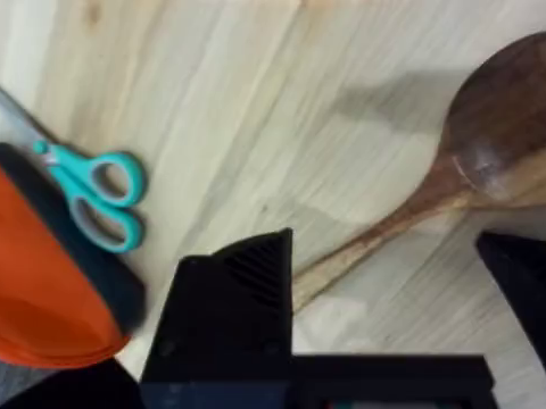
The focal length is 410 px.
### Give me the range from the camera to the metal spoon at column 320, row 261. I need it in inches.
not in view

